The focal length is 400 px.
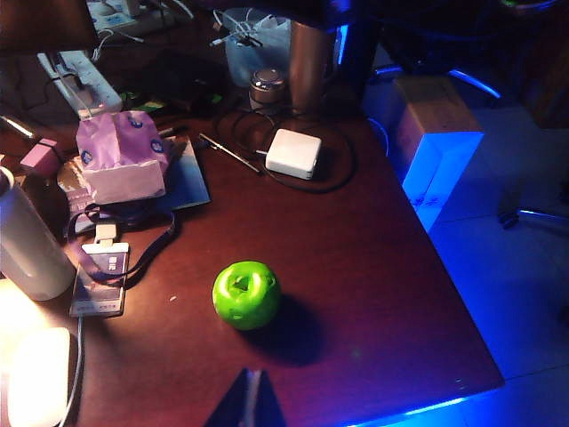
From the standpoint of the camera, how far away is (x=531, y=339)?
53.02 inches

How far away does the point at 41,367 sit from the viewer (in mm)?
453

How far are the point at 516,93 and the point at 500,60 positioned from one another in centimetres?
20.7

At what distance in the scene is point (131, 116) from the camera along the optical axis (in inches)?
24.31

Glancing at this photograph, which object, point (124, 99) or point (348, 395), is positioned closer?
point (348, 395)

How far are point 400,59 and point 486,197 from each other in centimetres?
79.3

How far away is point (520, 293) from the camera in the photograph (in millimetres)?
1449

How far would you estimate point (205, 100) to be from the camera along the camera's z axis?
0.760 m

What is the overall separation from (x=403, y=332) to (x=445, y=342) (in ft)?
0.178

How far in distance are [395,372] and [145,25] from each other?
85.8 centimetres

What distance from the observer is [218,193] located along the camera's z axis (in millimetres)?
640

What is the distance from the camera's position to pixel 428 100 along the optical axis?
0.772m

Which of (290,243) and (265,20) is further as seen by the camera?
(265,20)

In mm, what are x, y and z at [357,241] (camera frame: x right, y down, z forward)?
(98, 40, 600)

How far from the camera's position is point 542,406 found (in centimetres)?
121.8

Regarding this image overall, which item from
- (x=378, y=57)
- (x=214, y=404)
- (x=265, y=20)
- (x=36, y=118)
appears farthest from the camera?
(x=378, y=57)

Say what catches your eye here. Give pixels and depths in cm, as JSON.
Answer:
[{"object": "pink tissue pack", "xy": [122, 166], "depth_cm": 54.2}]

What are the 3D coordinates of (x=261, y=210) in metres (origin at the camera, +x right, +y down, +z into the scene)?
(-0.047, -0.006, 0.625)
